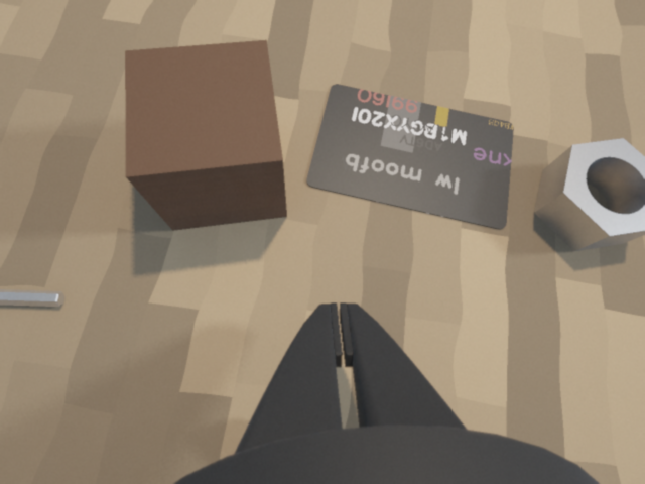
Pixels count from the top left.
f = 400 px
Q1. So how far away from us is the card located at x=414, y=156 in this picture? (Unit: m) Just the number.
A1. 0.175

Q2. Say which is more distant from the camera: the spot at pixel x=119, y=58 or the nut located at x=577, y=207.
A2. spot at pixel x=119, y=58

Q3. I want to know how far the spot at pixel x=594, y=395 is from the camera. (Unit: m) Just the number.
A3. 0.148

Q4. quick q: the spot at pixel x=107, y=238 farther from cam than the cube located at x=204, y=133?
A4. Yes

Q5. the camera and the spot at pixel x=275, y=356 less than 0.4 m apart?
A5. Yes

